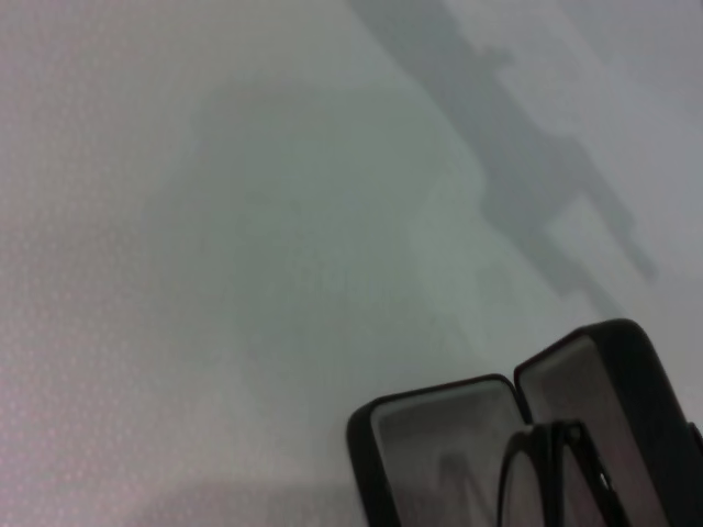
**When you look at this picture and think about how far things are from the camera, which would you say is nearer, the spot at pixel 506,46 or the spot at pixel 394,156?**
the spot at pixel 394,156

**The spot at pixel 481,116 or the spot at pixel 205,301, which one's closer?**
the spot at pixel 205,301

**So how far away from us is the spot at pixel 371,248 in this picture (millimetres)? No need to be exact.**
266 millimetres

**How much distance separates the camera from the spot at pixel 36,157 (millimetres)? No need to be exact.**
208 millimetres

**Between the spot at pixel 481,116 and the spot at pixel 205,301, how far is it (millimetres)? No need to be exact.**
192 millimetres

